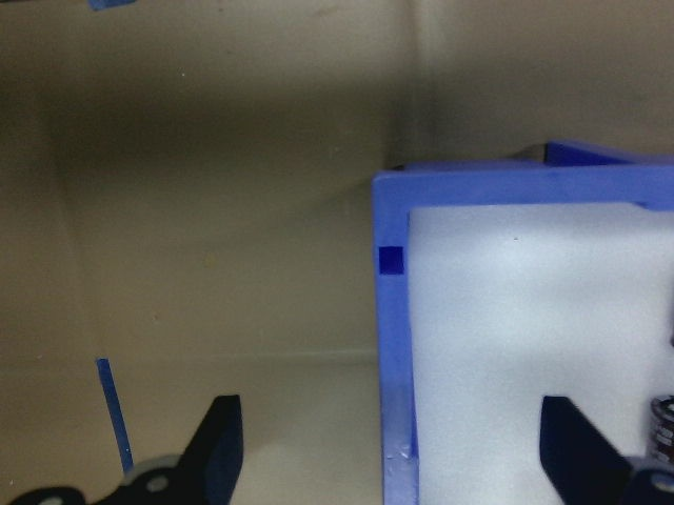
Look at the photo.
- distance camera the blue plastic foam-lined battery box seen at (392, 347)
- roughly 17.9 centimetres
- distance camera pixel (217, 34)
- roughly 28.4 centimetres
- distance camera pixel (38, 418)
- roughly 36.7 centimetres
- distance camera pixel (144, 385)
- roughly 35.1 centimetres
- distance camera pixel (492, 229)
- roughly 28.8 centimetres
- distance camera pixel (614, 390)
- roughly 30.8 centimetres
